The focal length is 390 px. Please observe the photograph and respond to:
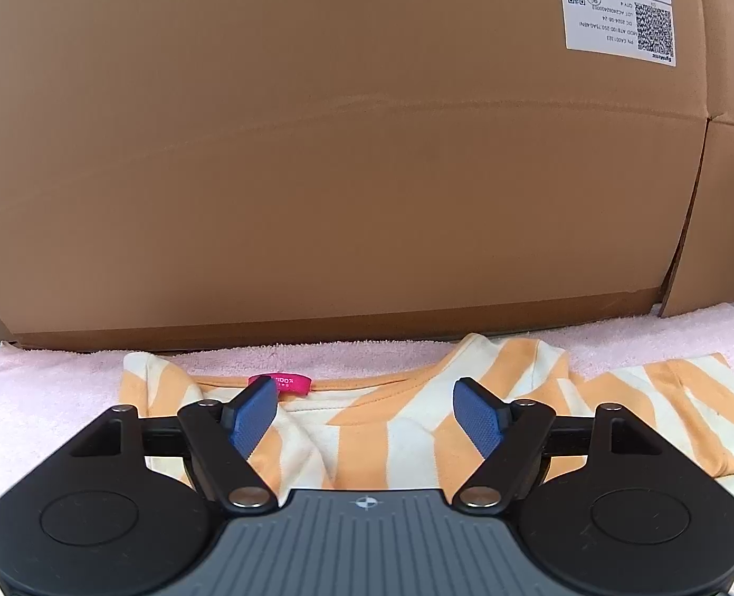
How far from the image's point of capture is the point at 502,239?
0.226 m

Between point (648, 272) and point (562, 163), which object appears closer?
point (562, 163)

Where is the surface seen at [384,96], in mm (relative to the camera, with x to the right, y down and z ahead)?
(9, -103, 181)

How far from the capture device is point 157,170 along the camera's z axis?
208 mm

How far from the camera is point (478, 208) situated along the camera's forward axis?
0.215m

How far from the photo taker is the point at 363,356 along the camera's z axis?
0.255m

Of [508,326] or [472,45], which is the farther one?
[508,326]

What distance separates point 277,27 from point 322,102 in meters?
0.049

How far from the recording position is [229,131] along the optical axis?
0.637 ft

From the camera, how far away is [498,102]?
17.8cm

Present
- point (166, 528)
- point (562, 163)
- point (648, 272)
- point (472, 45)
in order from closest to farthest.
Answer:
point (166, 528), point (472, 45), point (562, 163), point (648, 272)

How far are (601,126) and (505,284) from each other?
119 millimetres

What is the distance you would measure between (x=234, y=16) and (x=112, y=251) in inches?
7.35

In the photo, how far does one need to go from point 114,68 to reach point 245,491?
24.1 centimetres

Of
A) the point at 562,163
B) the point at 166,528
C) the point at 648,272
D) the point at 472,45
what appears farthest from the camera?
the point at 648,272

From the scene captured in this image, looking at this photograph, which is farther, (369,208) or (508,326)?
(508,326)

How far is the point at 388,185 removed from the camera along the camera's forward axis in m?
0.210

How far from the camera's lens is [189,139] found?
0.197 meters

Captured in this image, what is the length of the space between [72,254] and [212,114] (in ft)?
0.577

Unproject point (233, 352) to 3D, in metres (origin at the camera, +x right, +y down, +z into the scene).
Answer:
(-0.095, 0.039, 0.267)

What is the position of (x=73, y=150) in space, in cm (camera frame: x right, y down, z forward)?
(-20.2, -10.0, 19.8)

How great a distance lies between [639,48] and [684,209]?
119 mm

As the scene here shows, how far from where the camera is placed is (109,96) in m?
0.179
